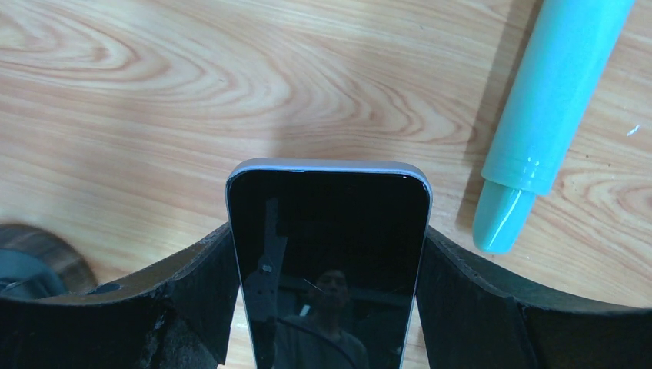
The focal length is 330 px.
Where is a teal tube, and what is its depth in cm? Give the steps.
Position in the image: (538, 115)
Edge pixels: (507, 102), (575, 132)
Size in pixels = √((575 − 507)² + (132 − 102)²) = 74 px
Physical size ≈ 3.2 cm
Depth = focal length × physical size ÷ size in pixels = 330 × 3.2 ÷ 74 = 14.3 cm
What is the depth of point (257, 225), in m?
0.119
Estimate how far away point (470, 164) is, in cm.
18.0
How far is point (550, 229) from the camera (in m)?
0.185
